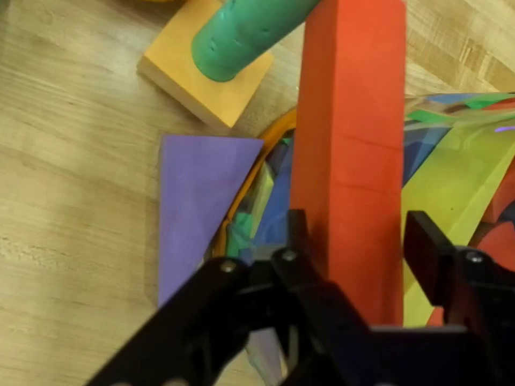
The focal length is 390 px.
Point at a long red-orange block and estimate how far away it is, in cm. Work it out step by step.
Location: (350, 105)
Edge pixels: (293, 161), (401, 162)
Size in pixels = √((401 − 293)² + (162 − 161)²) = 108 px
Real size ≈ 5.0 cm
Depth = focal length × real size / size in pixels = 390 × 5.0 / 108 = 18.1 cm
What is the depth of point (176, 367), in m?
0.081
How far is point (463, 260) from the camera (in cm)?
12.4
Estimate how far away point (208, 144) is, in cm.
28.9
